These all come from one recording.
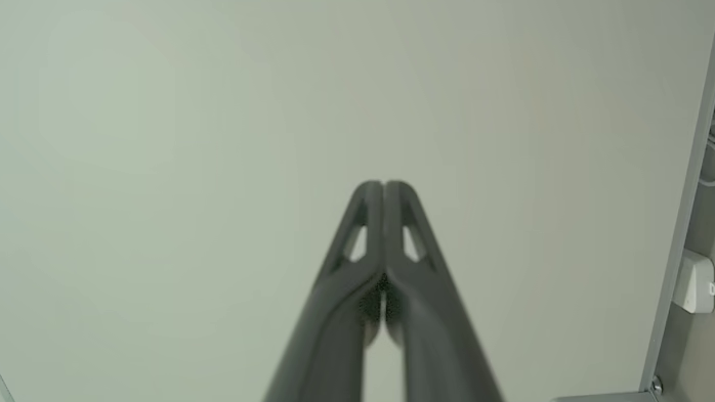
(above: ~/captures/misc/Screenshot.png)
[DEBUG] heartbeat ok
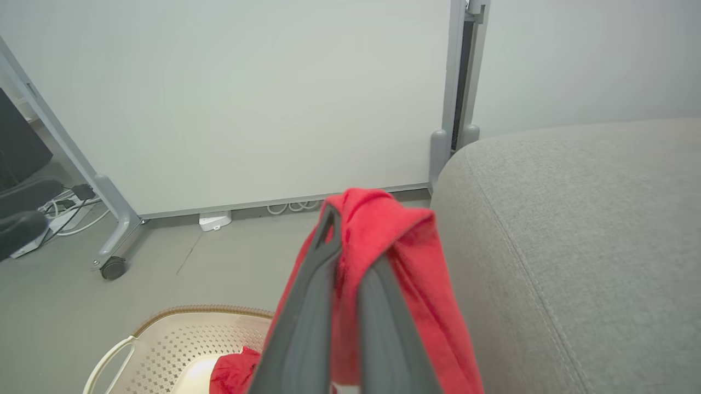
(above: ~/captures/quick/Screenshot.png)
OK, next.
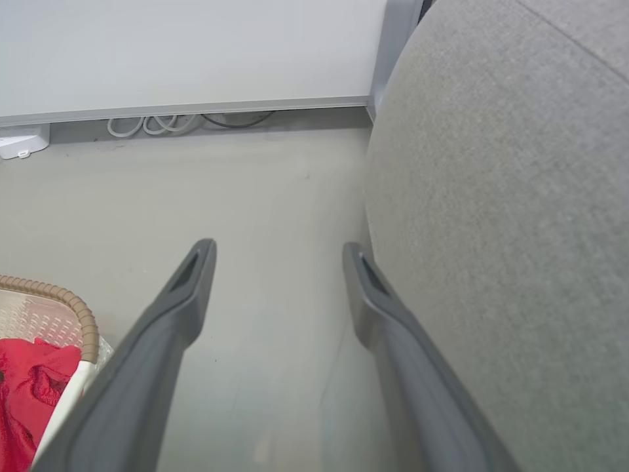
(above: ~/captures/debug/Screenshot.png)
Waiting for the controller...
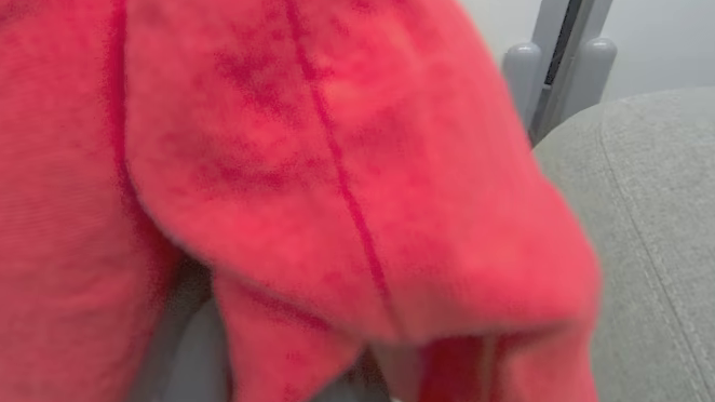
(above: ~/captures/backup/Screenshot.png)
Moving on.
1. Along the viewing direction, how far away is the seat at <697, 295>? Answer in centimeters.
27.2
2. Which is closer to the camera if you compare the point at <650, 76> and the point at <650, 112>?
point at <650, 112>
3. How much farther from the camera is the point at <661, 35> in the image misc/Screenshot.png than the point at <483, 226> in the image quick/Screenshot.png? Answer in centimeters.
29.8
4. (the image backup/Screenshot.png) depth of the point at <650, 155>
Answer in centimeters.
34.0
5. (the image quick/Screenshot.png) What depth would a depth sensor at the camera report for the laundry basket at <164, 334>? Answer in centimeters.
46.0
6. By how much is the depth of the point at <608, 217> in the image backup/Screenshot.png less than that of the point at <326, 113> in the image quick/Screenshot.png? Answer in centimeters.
30.9
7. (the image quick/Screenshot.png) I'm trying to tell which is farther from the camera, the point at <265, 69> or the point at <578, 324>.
point at <265, 69>
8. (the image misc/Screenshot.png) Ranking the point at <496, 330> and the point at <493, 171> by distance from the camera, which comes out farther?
point at <496, 330>
